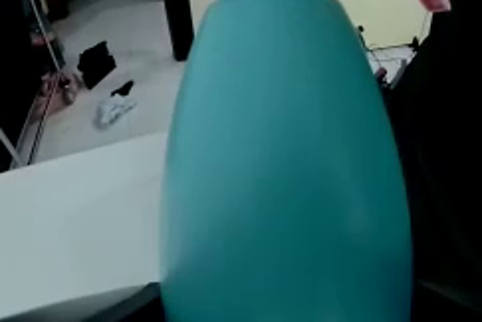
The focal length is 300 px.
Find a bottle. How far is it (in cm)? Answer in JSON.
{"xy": [284, 229], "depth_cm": 5.2}
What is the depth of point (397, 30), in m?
2.082
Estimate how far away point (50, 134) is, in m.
1.405
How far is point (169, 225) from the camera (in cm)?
6.1
